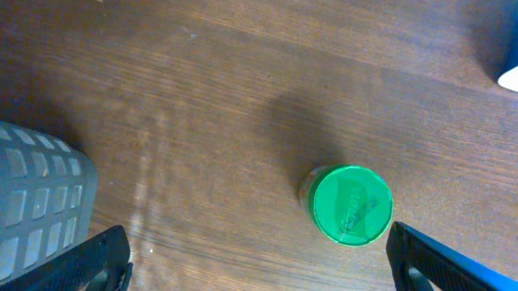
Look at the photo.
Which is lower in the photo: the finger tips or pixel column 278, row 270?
Pixel column 278, row 270.

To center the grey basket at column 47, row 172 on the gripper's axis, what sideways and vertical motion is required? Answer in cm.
Left: 17 cm; down: 4 cm.

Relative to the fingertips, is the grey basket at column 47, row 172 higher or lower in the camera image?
Higher.

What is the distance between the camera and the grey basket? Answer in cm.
21 cm.

